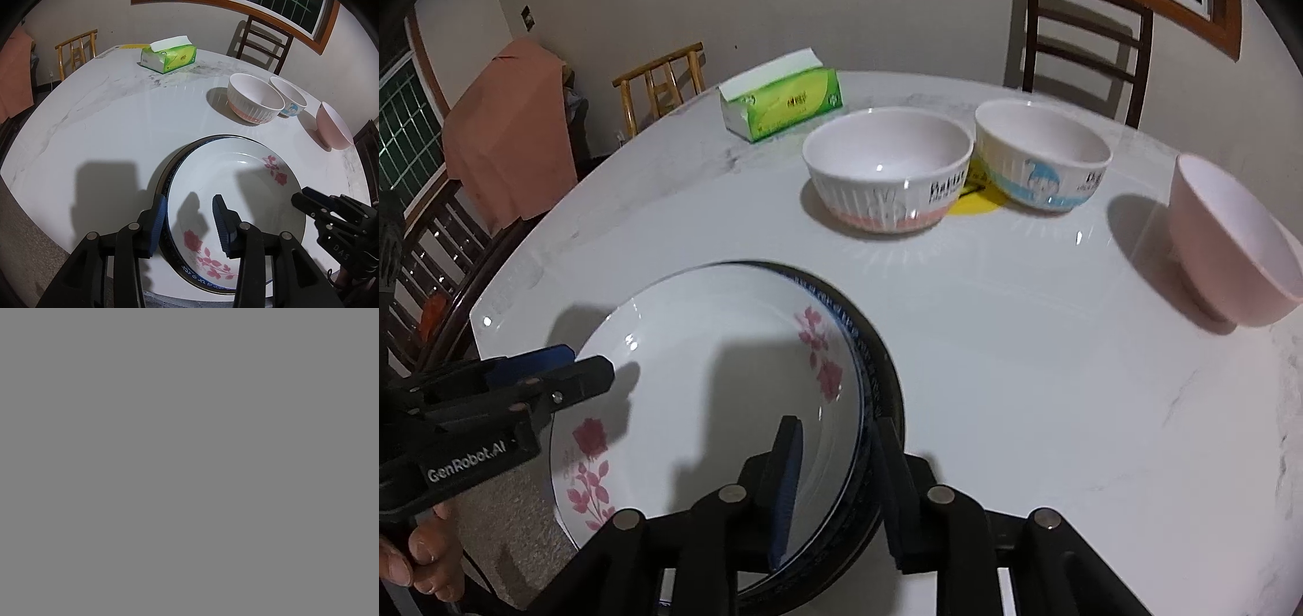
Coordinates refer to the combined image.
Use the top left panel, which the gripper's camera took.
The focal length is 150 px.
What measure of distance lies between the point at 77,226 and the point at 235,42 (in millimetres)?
1261

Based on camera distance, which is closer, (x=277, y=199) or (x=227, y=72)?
(x=277, y=199)

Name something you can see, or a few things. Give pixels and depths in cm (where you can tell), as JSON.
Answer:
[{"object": "blue-rimmed plate", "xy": [169, 180], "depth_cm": 13.9}, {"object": "pink bowl", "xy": [333, 126]}, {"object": "green tissue box", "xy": [168, 57], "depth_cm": 28.6}, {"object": "round white marble table", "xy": [107, 123], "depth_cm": 21.8}]

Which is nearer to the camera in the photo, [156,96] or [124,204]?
[124,204]

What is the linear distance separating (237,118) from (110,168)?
237 millimetres

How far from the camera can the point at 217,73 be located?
1.164 feet

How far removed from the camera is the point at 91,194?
157 millimetres

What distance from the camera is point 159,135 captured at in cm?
21.6

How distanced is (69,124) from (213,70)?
39.9 centimetres

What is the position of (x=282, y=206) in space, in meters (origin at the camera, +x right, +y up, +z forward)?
(0.126, -0.061, 0.161)

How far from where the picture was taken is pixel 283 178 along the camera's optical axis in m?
0.169

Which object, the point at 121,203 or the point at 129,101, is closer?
the point at 121,203

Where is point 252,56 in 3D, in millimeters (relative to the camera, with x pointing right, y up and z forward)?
(500, 815, 841)

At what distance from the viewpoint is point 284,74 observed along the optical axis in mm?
873

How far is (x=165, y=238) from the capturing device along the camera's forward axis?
110mm

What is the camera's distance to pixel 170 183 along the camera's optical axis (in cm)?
13.5

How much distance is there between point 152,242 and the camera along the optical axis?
7.2 cm

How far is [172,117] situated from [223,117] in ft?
0.300
